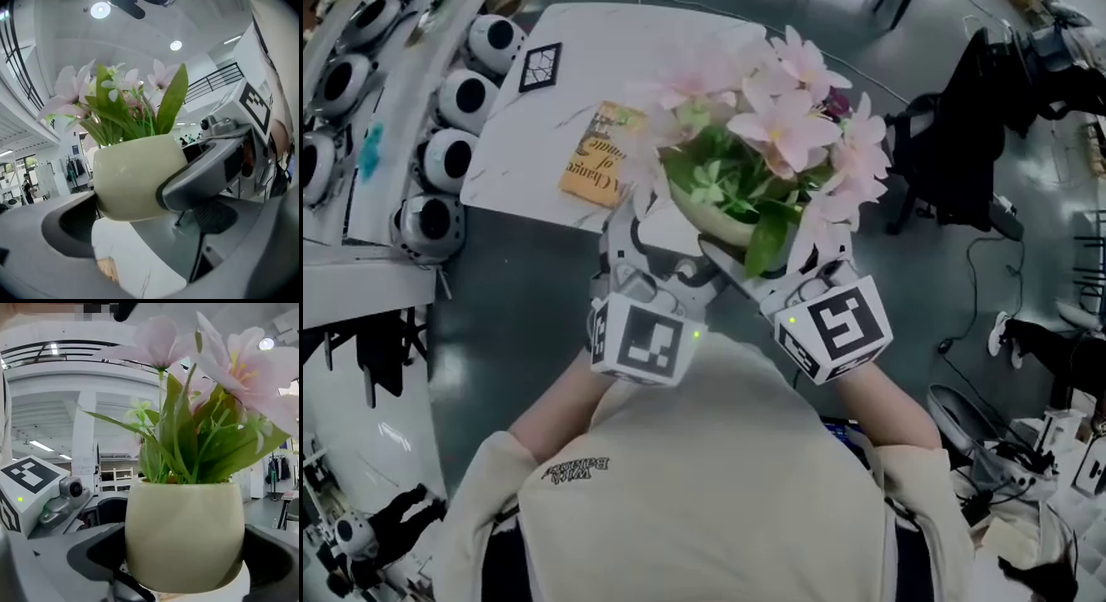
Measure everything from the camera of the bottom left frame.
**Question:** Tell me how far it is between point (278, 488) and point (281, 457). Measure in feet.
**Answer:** 3.8 ft

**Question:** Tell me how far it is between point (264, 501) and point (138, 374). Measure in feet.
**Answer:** 16.0 ft

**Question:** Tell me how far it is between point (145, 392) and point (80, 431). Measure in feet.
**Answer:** 3.7 ft

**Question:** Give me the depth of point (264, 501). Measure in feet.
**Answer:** 7.7 ft

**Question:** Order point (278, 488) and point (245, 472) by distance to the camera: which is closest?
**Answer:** point (278, 488)

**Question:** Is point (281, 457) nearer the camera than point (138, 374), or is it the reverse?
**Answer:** point (138, 374)

